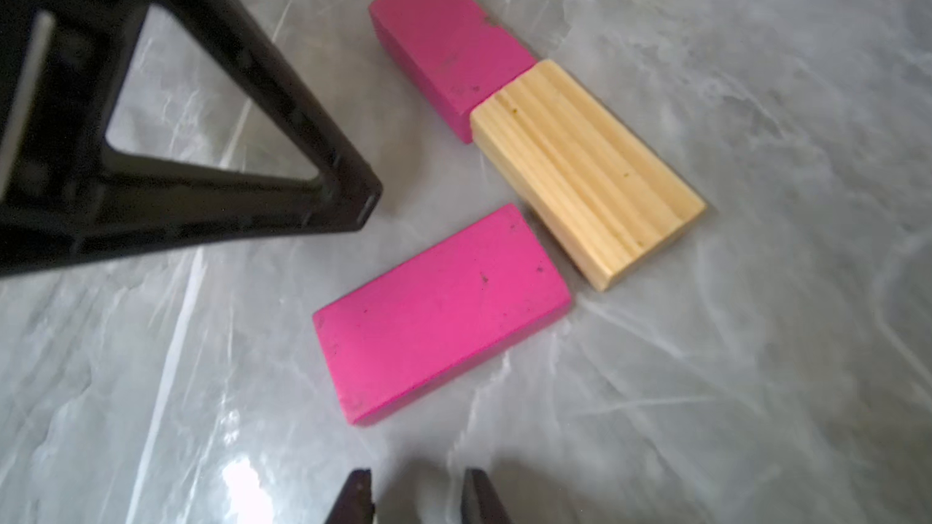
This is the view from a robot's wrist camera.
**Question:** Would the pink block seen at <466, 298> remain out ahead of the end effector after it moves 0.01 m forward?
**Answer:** Yes.

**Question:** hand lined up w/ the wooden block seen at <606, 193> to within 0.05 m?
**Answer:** No.

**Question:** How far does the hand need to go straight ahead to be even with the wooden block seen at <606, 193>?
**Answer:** Around 0.038 m.

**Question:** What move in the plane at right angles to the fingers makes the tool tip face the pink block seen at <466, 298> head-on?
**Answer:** Right by 0.012 m; up by 0.034 m.

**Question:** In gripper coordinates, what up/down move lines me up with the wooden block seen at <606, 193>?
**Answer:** Up by 0.055 m.

